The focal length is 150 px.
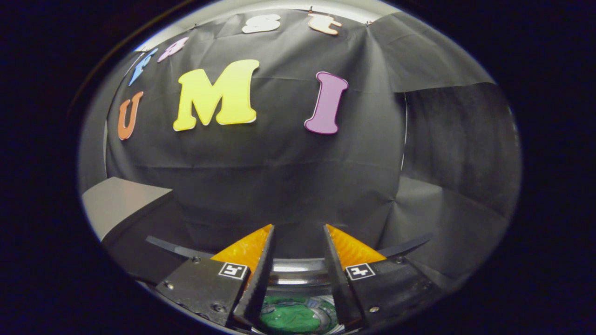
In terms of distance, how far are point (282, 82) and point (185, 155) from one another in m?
0.51

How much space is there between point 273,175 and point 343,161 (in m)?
0.31

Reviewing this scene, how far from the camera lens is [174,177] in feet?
1.61

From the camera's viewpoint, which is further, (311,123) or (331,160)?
(331,160)

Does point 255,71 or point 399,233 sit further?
point 399,233

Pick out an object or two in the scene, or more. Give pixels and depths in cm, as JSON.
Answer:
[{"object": "black cloth wall", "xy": [288, 177], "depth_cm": 62.2}]

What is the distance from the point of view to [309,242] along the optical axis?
2.529 feet

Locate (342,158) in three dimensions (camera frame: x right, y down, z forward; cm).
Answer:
(17.6, -5.6, 64.7)

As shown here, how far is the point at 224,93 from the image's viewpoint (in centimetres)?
42.7

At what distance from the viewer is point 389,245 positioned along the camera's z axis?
524mm

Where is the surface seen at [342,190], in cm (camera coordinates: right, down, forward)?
(18.5, 11.0, 67.8)

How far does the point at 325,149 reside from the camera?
621 millimetres

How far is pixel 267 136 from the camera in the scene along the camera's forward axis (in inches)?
21.34

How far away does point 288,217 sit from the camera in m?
0.69

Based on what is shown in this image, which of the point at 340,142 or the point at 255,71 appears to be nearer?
the point at 255,71

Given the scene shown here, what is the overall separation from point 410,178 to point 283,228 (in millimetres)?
653

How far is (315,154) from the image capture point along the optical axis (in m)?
0.62

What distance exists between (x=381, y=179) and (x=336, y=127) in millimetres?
319
